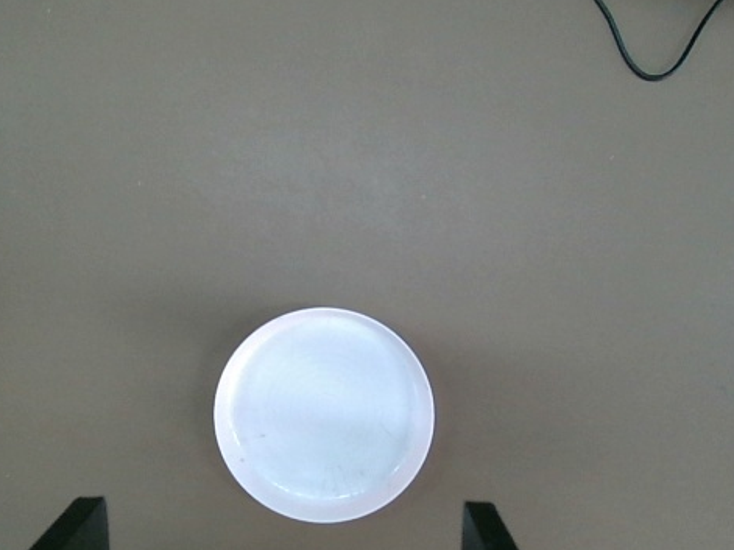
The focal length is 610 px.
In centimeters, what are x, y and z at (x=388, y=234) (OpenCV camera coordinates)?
(1.8, -3.4, 51.3)

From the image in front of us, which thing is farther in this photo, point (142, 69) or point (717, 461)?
point (717, 461)

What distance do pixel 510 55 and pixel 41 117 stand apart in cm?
39.6

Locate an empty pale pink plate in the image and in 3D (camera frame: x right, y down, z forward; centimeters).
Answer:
(324, 413), at (-3.7, 12.0, 51.6)

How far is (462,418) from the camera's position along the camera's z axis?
0.524 m

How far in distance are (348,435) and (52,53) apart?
40.9 centimetres

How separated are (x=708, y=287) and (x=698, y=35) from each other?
208mm

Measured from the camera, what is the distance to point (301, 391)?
513mm

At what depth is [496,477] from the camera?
1.732 ft

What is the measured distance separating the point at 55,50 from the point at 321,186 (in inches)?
9.87

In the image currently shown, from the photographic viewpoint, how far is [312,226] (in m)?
0.510

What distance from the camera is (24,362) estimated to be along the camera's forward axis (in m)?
0.508

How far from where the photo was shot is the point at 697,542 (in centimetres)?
53.7

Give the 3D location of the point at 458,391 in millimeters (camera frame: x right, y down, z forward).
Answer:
(79, 101, 522)

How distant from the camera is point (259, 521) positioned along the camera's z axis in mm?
523

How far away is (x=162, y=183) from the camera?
1.654ft
